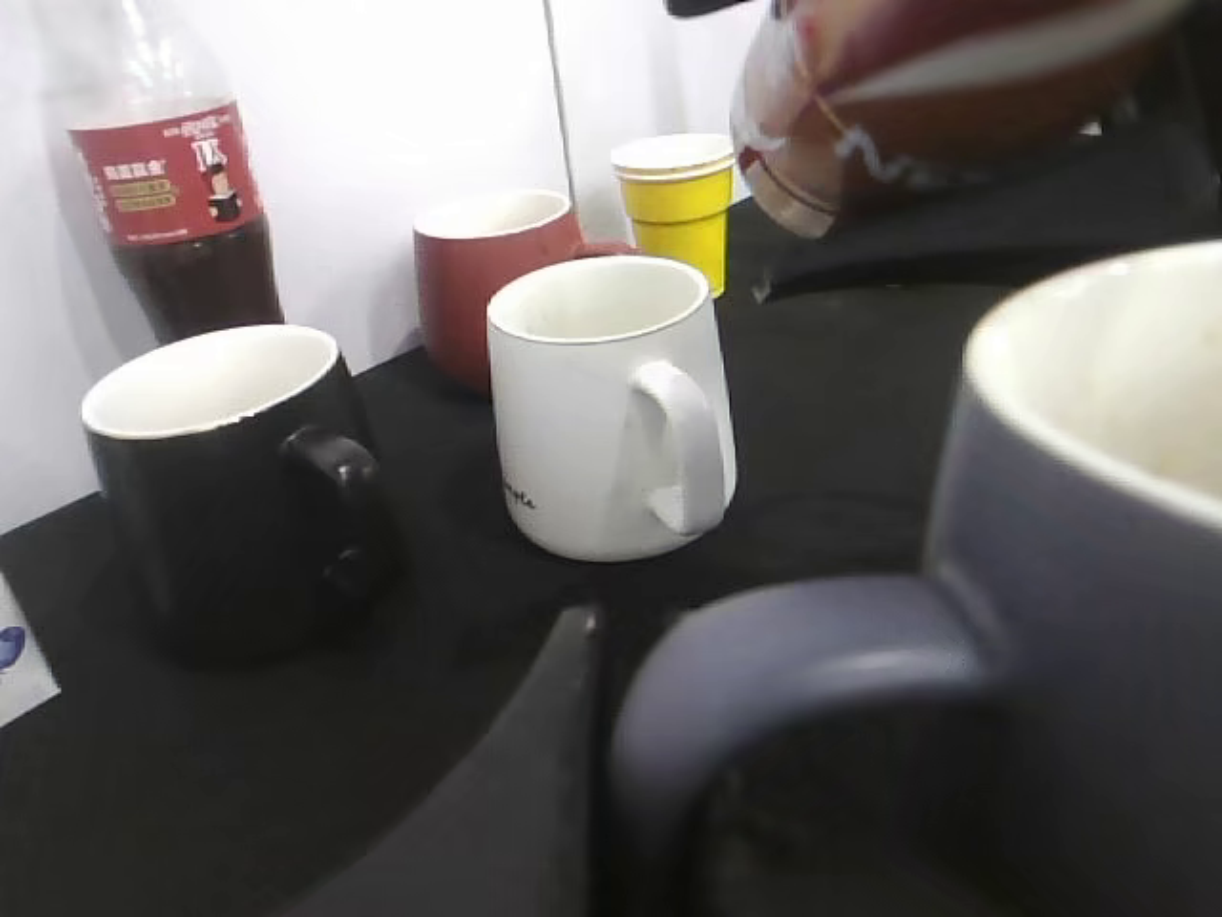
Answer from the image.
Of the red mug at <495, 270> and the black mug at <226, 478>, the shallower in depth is the black mug.
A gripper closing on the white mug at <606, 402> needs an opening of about 8.4 centimetres.
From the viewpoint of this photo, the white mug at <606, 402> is 30.8 centimetres away.
